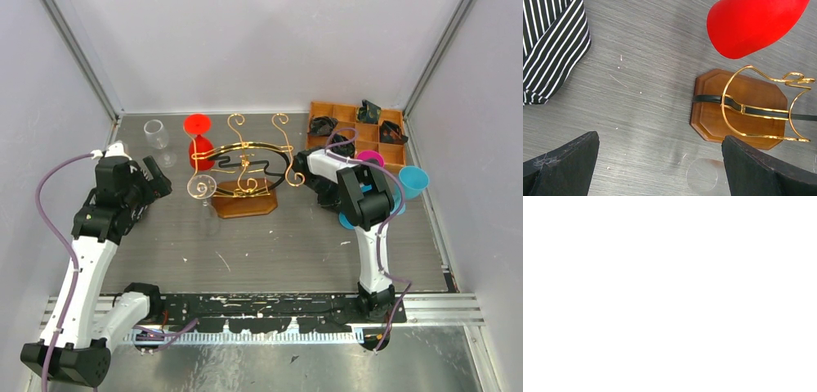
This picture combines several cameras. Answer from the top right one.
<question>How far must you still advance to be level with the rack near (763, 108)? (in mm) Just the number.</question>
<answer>192</answer>
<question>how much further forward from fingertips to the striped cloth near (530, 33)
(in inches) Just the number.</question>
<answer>7.9</answer>
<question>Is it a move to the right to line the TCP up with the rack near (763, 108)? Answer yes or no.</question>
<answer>Yes</answer>
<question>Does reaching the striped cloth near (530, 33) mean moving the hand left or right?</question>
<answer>left</answer>
